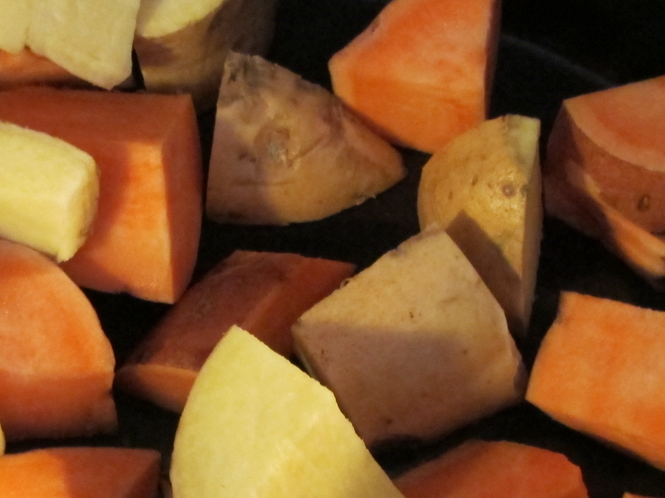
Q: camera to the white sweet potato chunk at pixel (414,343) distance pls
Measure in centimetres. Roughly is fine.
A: Approximately 32 cm
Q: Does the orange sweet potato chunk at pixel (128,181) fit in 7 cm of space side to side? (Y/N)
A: Y
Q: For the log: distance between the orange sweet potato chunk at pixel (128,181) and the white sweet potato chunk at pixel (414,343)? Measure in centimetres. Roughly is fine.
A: Approximately 6 cm
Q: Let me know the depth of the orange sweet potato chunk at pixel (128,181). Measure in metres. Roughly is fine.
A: Approximately 0.33 m
